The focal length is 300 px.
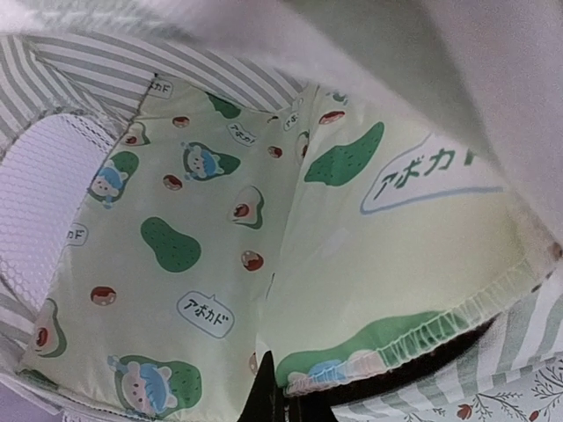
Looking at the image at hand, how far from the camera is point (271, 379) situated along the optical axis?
0.073 metres

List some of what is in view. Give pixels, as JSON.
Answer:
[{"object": "cream printed mat", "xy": [221, 202]}, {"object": "striped walls", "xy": [80, 61]}]

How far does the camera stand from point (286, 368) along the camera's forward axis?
7.7 cm

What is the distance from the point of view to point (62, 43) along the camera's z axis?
21.4 centimetres

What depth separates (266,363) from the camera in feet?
0.265

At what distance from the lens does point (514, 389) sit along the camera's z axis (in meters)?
0.134
